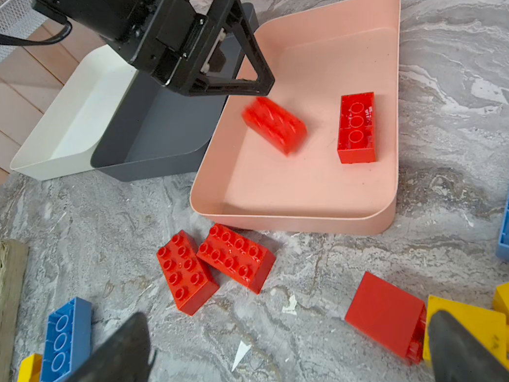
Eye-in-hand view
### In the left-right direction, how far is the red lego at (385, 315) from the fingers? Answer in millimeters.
right by 60 mm

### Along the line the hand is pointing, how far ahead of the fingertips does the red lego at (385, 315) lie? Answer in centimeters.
7.0 cm

